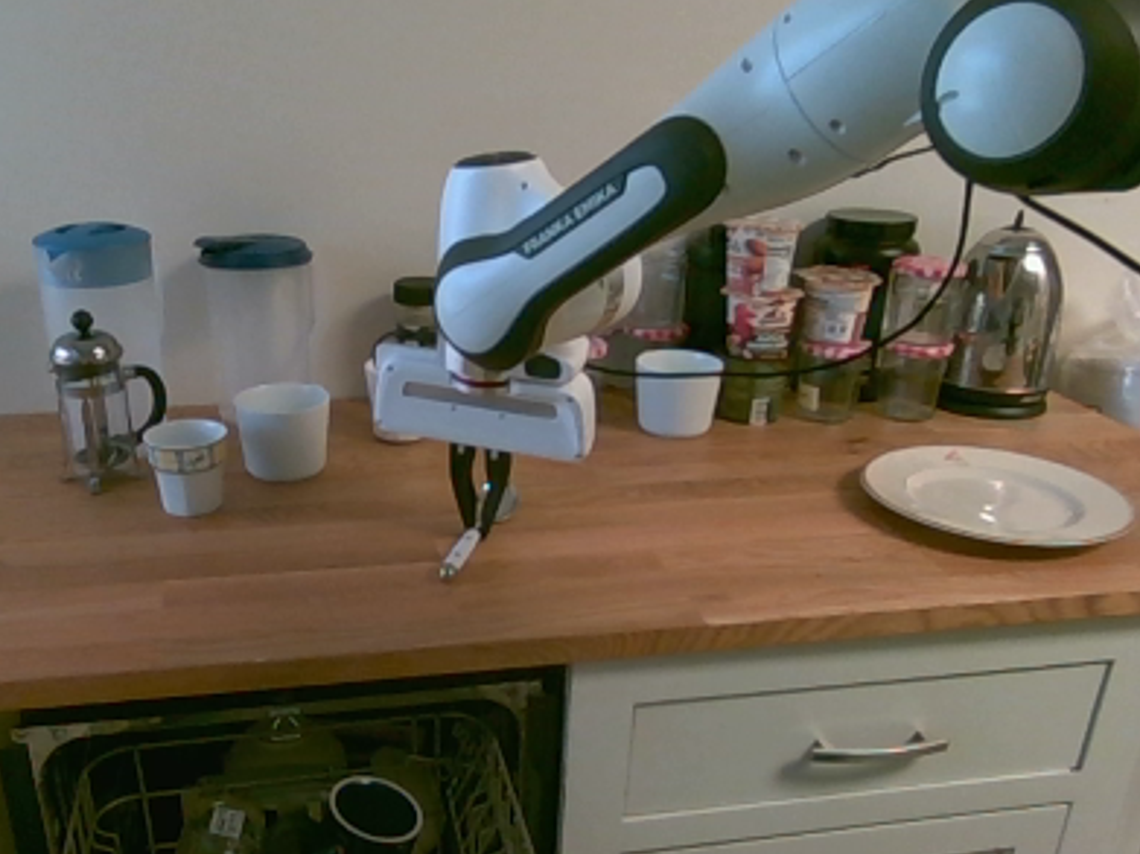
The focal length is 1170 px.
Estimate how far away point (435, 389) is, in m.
1.043
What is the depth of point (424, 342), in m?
1.035
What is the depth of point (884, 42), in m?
0.639
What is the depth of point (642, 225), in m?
0.745
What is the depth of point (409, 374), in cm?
104.2
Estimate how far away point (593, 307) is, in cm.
88.0
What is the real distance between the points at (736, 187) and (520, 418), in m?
0.340
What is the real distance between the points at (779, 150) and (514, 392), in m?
0.351
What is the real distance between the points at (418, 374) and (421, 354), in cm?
1.9
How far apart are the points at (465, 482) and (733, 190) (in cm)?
42.6
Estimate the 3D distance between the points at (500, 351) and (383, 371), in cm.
22.7
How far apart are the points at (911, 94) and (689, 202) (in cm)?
13.6
